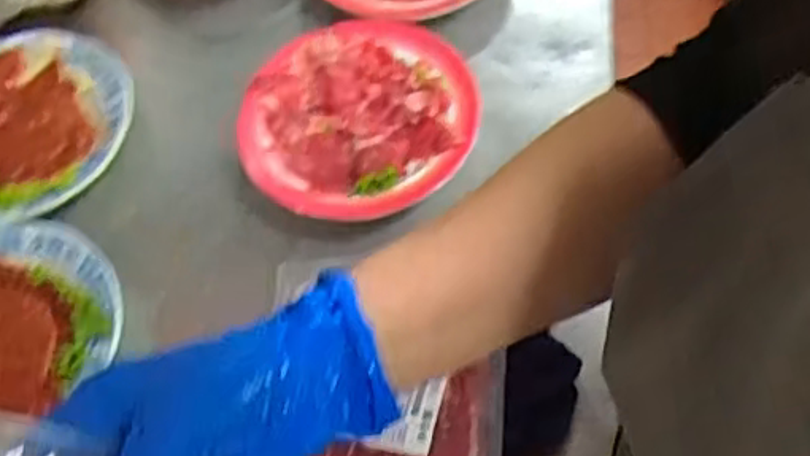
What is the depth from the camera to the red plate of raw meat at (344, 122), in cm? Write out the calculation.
Edge pixels: (236, 122), (480, 122)
True span across the line of sight ~ 17.4 cm
Span in the image = 480 - 236 = 244 px
Focal length ~ 910 px
Depth = focal length * true span / span in the image = 910 * 17.4 / 244 = 64.9 cm
